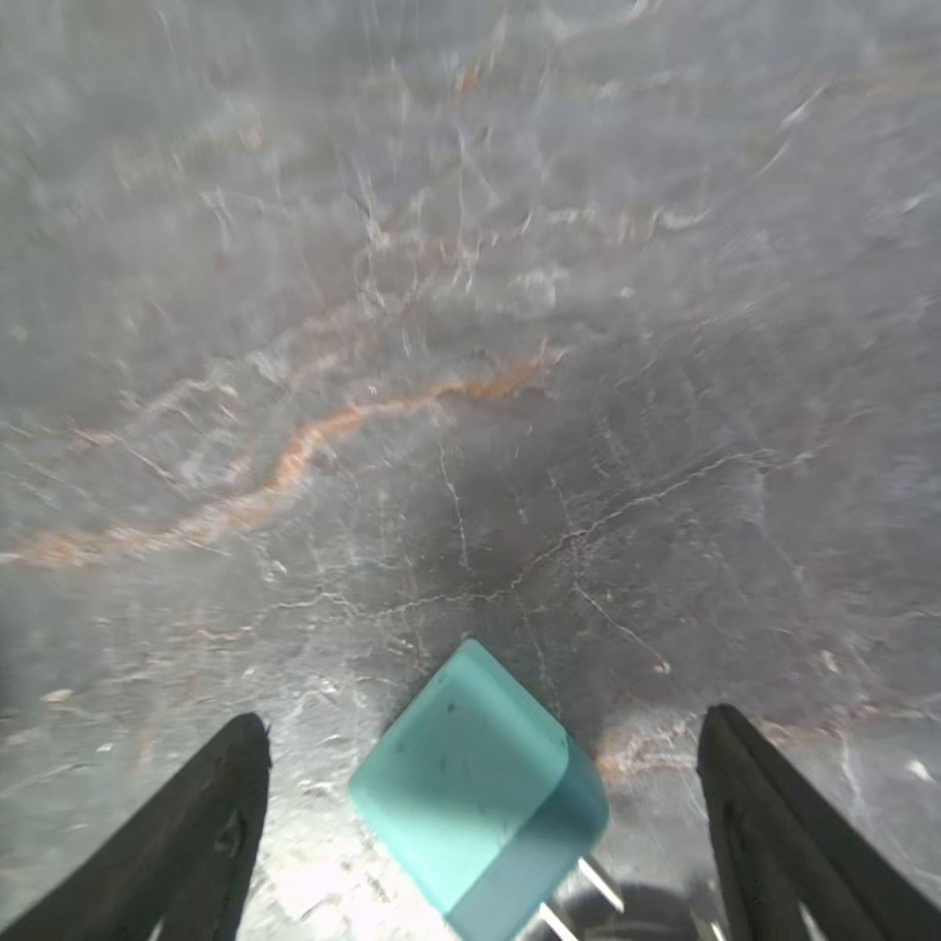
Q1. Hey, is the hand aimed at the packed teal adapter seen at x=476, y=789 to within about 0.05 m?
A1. yes

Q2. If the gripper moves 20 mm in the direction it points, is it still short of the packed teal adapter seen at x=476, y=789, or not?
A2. no

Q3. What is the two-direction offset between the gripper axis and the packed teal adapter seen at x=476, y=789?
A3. left: 0.001 m; down: 0.022 m

